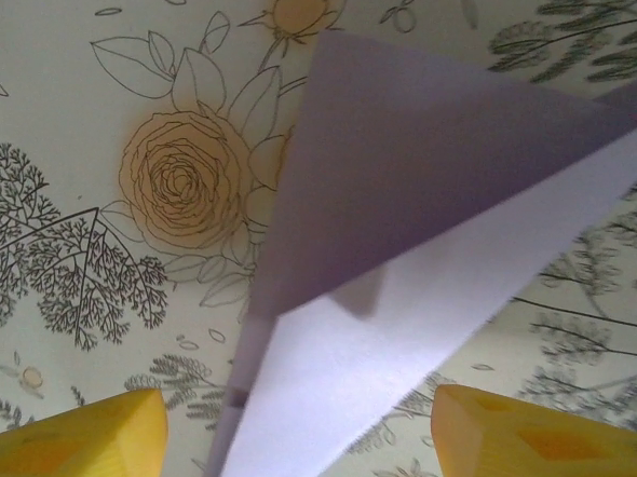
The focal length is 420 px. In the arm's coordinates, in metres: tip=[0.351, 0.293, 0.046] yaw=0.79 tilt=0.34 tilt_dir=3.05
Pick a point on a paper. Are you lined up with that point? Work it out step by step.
Paper: pixel (350, 351)
Where the gripper would land: (316, 363)
Error right in the picture ≈ 0.009 m
Error up in the picture ≈ 0.003 m
Picture right, in the arm's axes = (cos(yaw), sin(yaw)) = (cos(0.79), sin(0.79)) = (0.704, 0.710)
Picture up, in the arm's axes = (-sin(yaw), cos(yaw)) = (-0.710, 0.704)
Move = error right · picture right + error up · picture up = 0.009 · (0.704, 0.710) + 0.003 · (-0.710, 0.704) = (0.004, 0.009) m
Target = tip + move = (0.351, 0.293) + (0.004, 0.009) = (0.355, 0.302) m
Distance to move = √(0.004² + 0.009²) = 0.010 m
Lined up (within 0.02 m)? 0.010 < 0.02, so yes
